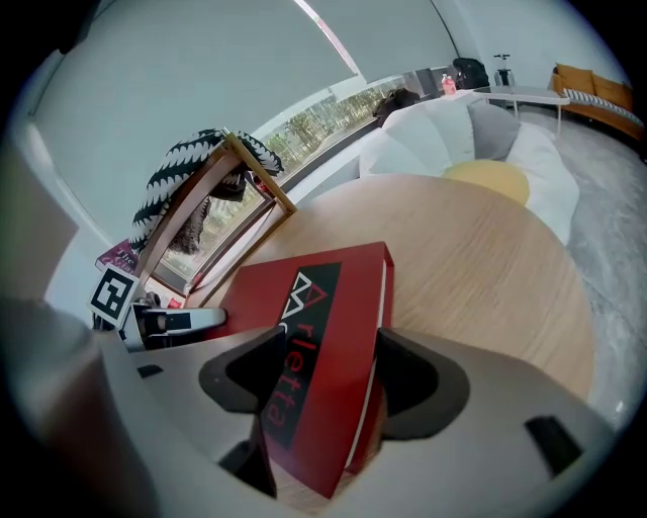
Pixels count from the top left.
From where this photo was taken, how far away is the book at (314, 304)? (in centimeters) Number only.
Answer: 10.2
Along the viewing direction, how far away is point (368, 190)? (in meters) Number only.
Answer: 0.249
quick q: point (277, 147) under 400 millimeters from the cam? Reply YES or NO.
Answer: NO
